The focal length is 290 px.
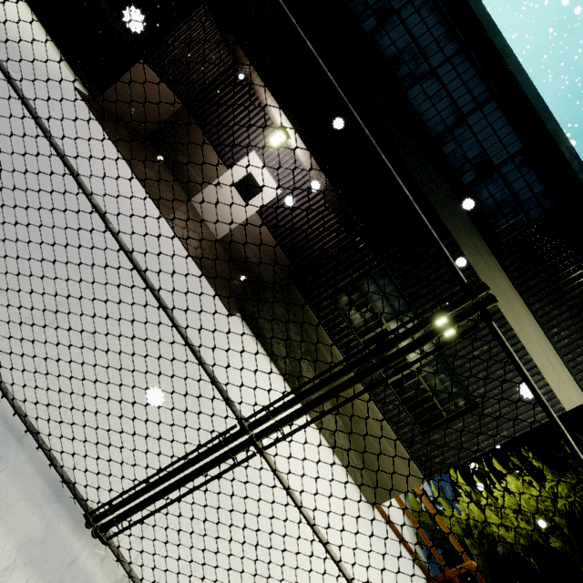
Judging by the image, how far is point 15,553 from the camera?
1732mm

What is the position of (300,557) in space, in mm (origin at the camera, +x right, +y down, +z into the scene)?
(116, 3569, 3918)

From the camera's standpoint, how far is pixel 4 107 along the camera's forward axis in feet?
13.1

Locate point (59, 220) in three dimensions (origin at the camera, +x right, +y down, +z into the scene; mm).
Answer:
(-2891, -880, 3635)

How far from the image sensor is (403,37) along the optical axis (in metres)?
6.19

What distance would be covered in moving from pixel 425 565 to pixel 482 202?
10.1 metres

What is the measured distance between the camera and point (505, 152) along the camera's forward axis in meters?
6.21

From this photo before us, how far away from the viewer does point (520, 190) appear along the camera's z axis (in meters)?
6.26

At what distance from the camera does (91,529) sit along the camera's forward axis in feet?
6.91

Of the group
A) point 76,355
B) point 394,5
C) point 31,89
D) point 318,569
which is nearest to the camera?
point 76,355

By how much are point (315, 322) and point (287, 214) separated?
358 centimetres

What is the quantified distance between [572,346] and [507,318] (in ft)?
4.85

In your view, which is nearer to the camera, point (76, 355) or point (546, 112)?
point (76, 355)

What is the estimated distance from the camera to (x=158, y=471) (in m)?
1.97

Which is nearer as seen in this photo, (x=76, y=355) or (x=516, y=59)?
(x=76, y=355)

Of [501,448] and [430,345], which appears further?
[501,448]

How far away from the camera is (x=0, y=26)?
5.19 meters

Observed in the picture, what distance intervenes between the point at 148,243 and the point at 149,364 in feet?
8.54

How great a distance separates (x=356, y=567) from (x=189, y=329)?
16.4 ft

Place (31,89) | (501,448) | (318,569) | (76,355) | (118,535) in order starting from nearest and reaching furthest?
(118,535) → (76,355) → (318,569) → (31,89) → (501,448)

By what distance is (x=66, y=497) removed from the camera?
6.86 ft

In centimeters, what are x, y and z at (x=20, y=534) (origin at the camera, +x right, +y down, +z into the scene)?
(-166, 149, 179)

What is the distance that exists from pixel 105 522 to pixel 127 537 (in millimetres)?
312
